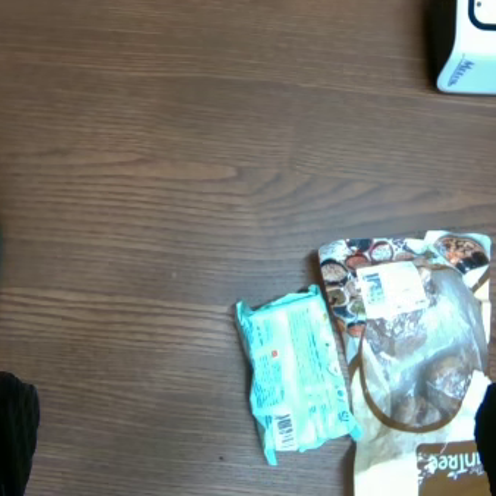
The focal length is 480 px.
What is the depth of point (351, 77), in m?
0.458
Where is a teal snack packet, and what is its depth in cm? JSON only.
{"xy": [300, 407], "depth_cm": 36.0}
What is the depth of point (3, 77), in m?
0.430
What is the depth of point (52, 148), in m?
0.417
